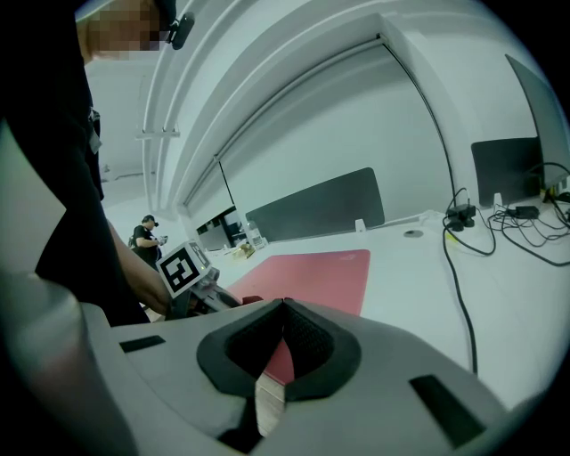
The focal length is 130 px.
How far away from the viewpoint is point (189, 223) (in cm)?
244.0

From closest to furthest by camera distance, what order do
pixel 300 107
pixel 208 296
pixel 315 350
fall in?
pixel 315 350 < pixel 208 296 < pixel 300 107

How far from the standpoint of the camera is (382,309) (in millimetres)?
181

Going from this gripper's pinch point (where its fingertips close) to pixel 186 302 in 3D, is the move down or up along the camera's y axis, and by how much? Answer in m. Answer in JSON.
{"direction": "down", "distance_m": 0.052}

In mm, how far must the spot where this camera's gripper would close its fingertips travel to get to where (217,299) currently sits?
156

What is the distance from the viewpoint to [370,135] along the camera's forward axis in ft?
1.89

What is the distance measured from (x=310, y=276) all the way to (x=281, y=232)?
454 mm

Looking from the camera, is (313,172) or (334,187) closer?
(334,187)

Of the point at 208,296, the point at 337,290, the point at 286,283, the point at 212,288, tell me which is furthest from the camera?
the point at 286,283

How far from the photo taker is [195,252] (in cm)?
19.2

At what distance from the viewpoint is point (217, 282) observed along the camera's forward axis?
551 mm

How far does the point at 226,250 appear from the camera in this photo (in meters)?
1.22

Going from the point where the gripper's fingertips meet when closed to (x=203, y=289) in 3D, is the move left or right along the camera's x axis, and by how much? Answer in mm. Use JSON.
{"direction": "left", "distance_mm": 126}

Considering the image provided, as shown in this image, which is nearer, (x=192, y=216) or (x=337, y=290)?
(x=337, y=290)

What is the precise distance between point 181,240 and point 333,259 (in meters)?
3.27

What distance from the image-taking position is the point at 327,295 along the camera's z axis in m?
0.28

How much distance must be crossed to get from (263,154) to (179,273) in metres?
1.10

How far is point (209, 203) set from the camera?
1797 millimetres

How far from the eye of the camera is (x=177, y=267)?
16.8 centimetres

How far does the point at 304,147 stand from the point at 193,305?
979 mm

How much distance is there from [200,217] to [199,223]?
223 millimetres

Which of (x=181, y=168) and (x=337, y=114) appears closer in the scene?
(x=337, y=114)

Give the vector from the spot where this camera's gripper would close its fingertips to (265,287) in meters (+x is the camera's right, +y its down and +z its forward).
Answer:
(-0.050, 0.123, 0.293)

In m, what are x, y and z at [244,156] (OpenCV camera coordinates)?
(-0.371, -0.696, 1.141)

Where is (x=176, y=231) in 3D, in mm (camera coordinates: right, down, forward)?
(-2423, 11, 2576)

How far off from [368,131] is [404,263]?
0.73m

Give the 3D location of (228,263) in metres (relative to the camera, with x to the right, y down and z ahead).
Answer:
(-0.349, 0.204, 0.798)
